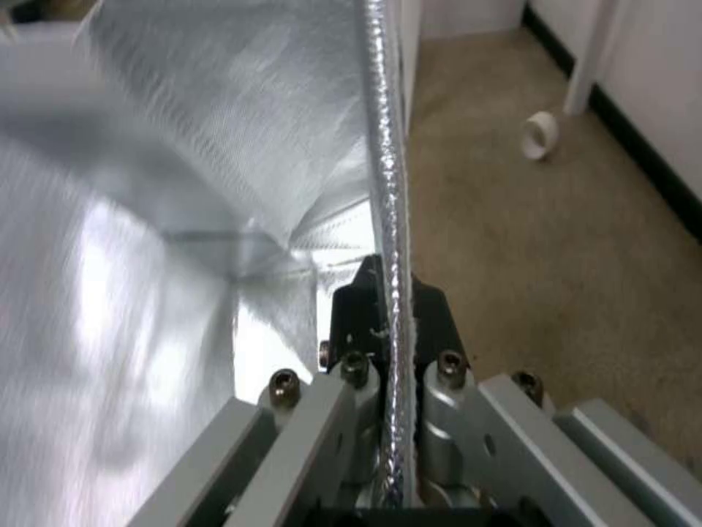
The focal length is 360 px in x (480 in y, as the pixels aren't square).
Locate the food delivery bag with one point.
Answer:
[183, 220]

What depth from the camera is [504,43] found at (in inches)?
47.85

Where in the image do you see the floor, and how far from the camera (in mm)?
[556,249], 776 mm

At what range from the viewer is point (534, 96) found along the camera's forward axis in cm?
106.0

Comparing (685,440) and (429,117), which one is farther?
(429,117)

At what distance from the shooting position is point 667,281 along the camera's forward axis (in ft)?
2.372

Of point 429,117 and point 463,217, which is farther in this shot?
point 429,117

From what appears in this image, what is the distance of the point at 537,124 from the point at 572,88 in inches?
8.18

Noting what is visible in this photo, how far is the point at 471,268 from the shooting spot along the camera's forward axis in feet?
2.501

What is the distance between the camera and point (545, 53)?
3.838 feet

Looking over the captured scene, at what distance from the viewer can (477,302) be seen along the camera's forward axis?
0.719 m

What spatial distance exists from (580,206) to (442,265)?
1.196 feet

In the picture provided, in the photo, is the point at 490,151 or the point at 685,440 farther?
the point at 490,151

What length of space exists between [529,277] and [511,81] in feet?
1.924

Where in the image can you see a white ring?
(540, 135)

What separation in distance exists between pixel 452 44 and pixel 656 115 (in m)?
0.622

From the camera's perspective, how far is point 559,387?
0.624 metres

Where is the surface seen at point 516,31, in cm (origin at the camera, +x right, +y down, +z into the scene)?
(56.6, -62.2, 124.7)

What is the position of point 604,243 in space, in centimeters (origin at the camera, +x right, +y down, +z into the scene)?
(54.5, -3.8, 77.8)

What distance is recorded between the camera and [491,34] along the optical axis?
49.16 inches
